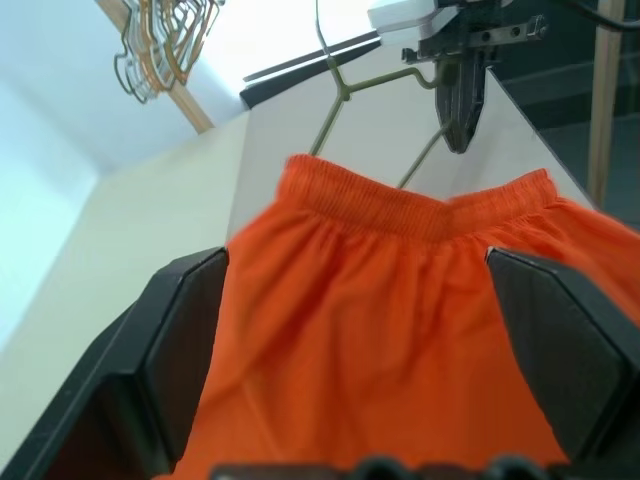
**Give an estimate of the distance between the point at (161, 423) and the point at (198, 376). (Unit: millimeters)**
Roughly 14 mm.

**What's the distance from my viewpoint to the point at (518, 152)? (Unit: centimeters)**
Roughly 39.4 cm.

